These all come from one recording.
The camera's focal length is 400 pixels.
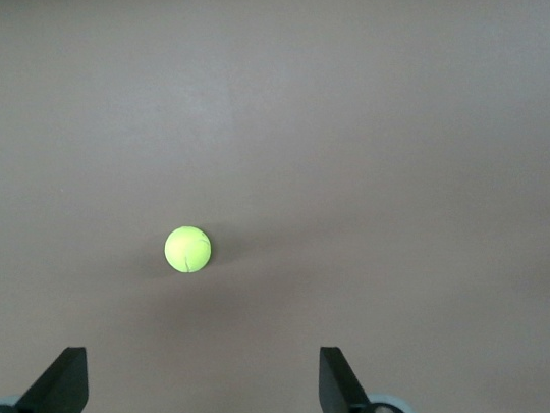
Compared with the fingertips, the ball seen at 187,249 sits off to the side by 0.05 metres left.
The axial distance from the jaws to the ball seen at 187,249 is 0.38 metres.
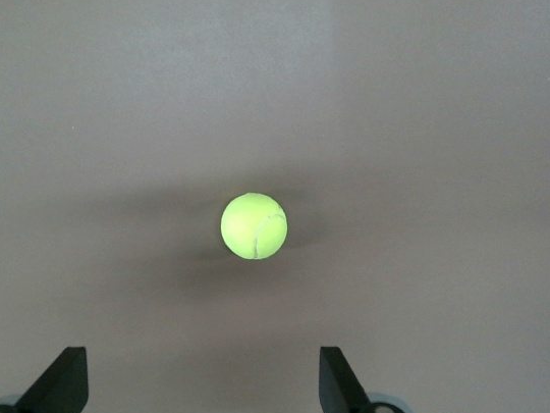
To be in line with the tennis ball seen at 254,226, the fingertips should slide 0.03 metres right.
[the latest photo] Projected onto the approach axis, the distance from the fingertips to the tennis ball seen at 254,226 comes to 0.21 metres.
